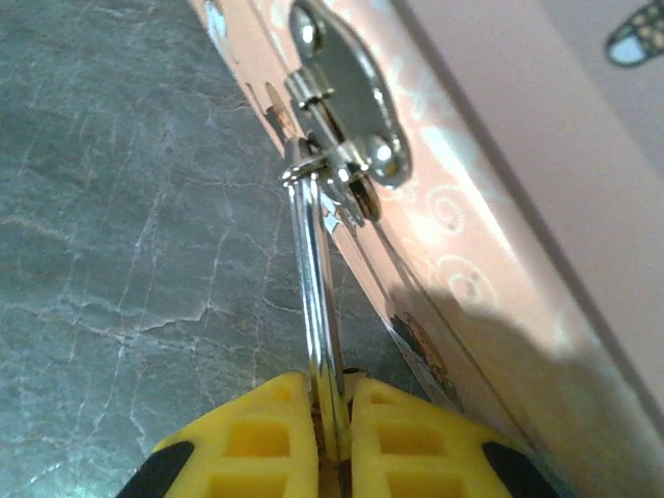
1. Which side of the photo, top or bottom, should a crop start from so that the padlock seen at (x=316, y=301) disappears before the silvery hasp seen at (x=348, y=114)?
bottom
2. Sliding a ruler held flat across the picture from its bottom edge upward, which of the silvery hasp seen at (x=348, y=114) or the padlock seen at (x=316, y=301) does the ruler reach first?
the padlock
